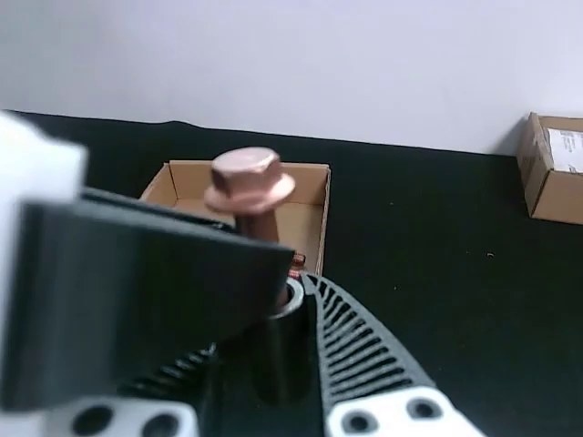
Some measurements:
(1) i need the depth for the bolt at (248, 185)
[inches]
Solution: 3.3 in, roughly.
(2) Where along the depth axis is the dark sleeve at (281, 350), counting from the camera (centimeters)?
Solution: The depth is 11.7 cm.
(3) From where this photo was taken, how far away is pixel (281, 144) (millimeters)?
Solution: Pixel (281, 144) sits about 491 mm away.
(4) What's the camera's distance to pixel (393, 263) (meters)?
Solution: Its depth is about 0.333 m.
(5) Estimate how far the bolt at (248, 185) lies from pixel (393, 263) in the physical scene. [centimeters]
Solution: Somewhere around 26.7 cm.
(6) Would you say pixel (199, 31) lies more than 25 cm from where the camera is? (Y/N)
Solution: Y.
